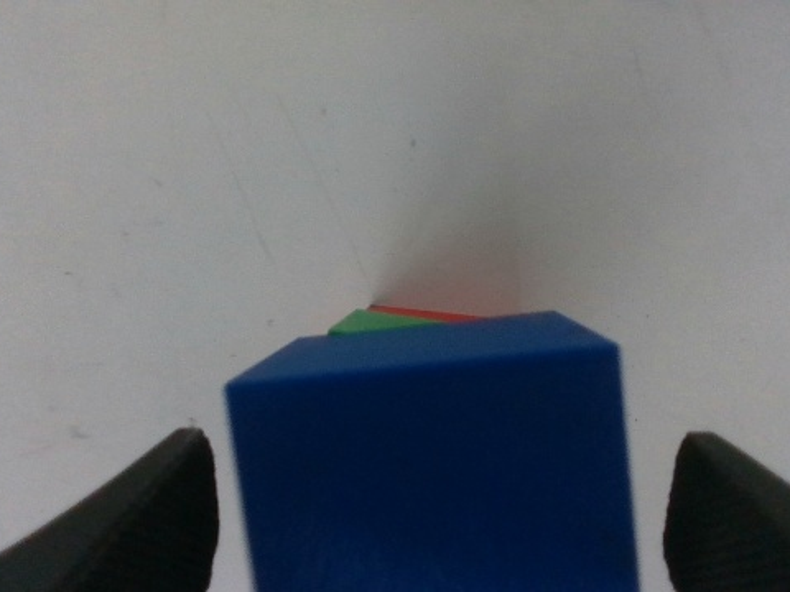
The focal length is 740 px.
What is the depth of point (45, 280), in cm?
24.3
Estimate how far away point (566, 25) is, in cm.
24.0
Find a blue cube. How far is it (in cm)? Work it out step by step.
Position in the image: (432, 441)
Opposite edges: (239, 480), (626, 448)
Apparent size = sqrt((626 - 239)^2 + (480 - 448)^2) = 388 px
Actual size ≈ 6.3 cm
Depth = focal length * actual size / apparent size = 740 * 6.3 / 388 = 12.0 cm
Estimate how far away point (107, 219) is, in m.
0.24
